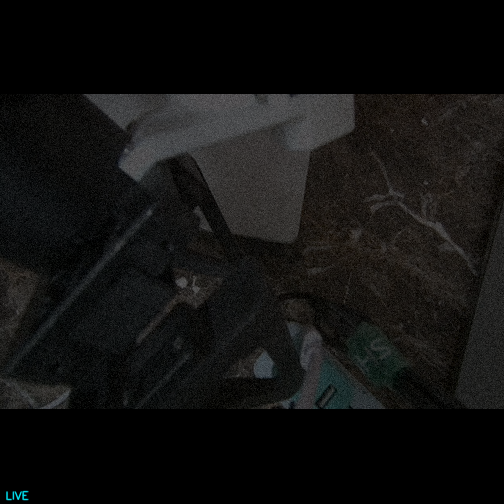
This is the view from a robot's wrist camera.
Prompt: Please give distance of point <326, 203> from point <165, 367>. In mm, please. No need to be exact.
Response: I'd say 190 mm.

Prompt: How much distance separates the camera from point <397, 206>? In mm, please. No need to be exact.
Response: Around 220 mm.

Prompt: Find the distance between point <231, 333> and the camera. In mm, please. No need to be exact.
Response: About 72 mm from the camera.

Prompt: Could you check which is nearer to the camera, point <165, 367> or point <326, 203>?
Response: Point <165, 367> is nearer.

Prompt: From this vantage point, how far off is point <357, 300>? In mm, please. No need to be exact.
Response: Point <357, 300> sits about 207 mm away.

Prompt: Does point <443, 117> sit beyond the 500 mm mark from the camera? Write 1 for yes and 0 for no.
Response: 0

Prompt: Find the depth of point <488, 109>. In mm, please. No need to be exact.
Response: It's 229 mm away.

